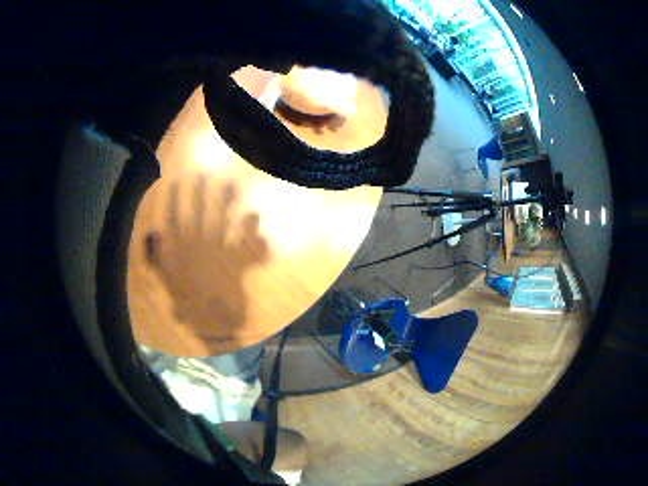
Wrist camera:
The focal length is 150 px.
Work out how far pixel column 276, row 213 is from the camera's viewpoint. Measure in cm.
20.8
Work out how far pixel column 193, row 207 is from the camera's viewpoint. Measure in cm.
15.9
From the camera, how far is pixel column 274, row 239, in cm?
20.8
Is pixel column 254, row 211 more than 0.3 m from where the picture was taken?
No.
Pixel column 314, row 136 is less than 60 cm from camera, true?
Yes.
